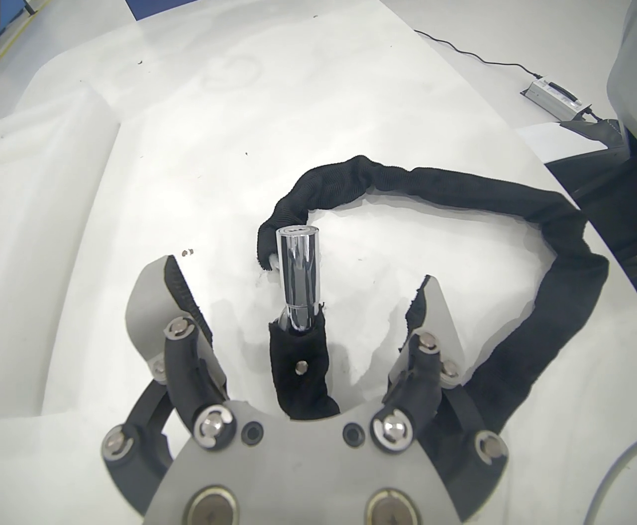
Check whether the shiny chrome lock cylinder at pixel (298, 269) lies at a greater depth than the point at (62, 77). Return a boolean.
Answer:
false
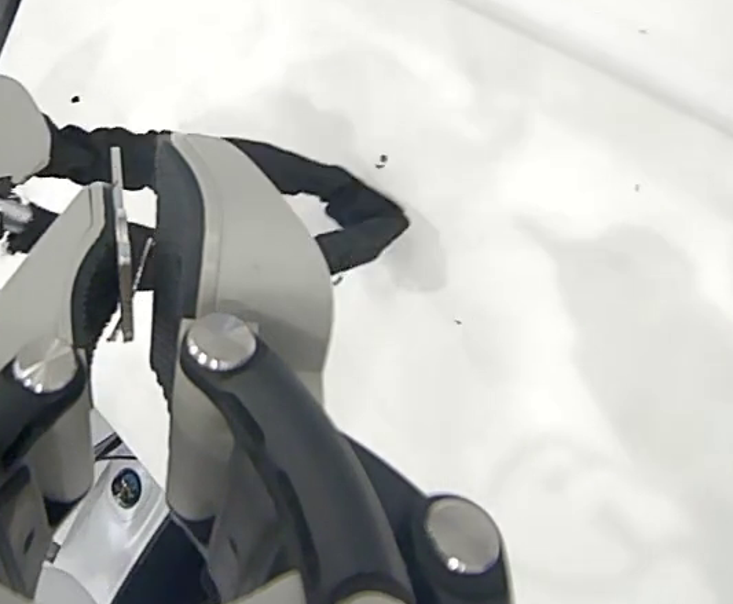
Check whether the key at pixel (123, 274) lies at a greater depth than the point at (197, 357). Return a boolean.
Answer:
true
